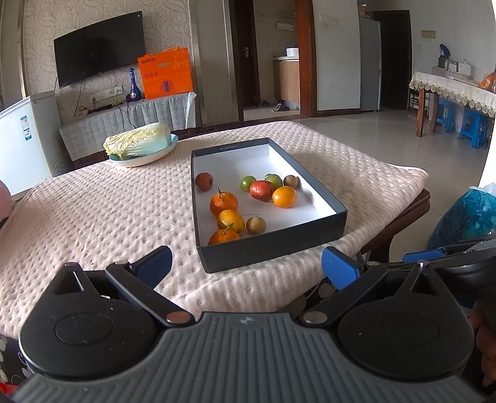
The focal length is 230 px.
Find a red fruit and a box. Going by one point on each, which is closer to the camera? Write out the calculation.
Red fruit: pixel (260, 189), depth ≈ 33.8 cm
Box: pixel (166, 72), depth ≈ 153.9 cm
Comparison: 33.8 < 153.9
Closer: red fruit
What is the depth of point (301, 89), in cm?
266.1
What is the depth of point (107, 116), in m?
1.528
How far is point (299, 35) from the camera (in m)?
2.252
